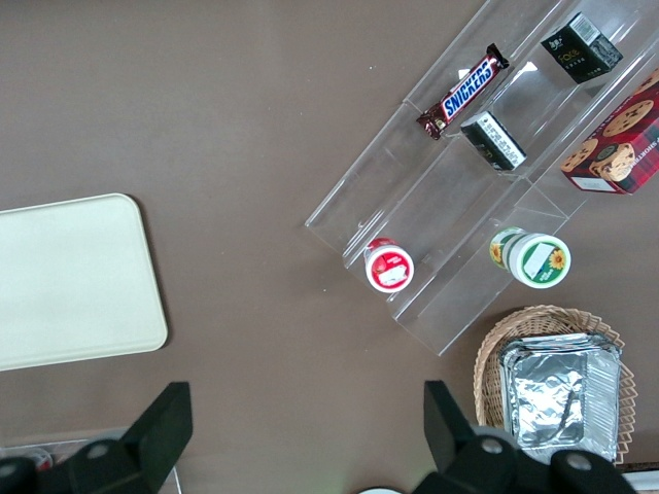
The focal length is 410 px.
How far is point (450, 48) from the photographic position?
1.854 ft

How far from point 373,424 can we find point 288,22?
2.061 feet

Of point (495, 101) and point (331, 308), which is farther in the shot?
point (331, 308)

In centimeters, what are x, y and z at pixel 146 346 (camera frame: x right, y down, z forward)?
(-30.3, 16.4, 65.8)

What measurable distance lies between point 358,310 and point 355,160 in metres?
0.23

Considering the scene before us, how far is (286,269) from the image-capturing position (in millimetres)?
633

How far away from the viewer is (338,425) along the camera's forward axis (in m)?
0.68

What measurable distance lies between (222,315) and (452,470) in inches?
23.51

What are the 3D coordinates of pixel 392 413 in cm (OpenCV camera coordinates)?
(9.4, 27.9, 67.3)

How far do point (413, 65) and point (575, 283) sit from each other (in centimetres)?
40.7

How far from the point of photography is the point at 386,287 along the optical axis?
41.6 centimetres

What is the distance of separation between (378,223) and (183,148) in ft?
1.01

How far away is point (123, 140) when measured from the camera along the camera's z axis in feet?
1.98

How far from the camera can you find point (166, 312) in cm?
64.9

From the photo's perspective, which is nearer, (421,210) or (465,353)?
(421,210)

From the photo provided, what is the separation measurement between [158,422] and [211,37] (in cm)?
58.2

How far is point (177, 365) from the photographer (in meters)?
0.67

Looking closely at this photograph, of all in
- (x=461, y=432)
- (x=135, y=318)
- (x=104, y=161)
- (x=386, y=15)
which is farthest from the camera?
(x=135, y=318)

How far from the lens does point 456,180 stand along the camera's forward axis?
1.966ft

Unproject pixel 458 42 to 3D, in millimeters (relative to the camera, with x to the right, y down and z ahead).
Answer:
(168, -276, 563)

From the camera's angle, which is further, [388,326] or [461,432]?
[388,326]

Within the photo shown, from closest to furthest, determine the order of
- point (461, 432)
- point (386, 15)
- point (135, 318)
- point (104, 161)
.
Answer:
point (461, 432) < point (386, 15) < point (104, 161) < point (135, 318)

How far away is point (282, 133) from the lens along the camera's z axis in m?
0.59
